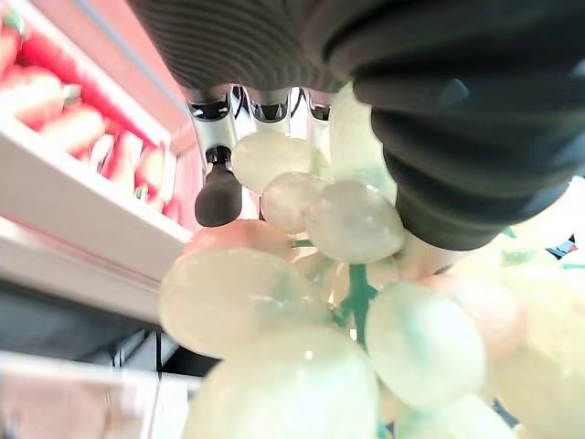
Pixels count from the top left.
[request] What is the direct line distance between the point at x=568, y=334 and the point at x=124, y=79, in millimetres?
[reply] 617 millimetres
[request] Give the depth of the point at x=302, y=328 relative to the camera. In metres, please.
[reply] 0.072 metres
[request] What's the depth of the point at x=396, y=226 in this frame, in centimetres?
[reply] 7.1 centimetres
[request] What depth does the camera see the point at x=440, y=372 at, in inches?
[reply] 2.5 inches
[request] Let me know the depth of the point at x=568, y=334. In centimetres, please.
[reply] 6.8 centimetres
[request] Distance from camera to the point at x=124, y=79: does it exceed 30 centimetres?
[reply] yes
